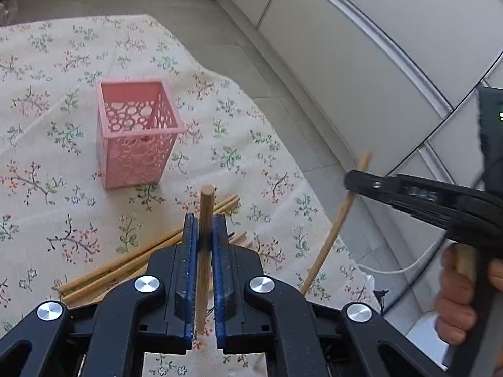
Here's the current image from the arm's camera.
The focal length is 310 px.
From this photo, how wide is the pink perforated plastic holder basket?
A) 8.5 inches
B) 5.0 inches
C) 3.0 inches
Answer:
C) 3.0 inches
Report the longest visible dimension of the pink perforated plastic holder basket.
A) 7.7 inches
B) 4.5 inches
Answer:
B) 4.5 inches
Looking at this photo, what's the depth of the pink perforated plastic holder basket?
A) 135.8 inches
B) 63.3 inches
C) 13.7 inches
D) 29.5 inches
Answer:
C) 13.7 inches
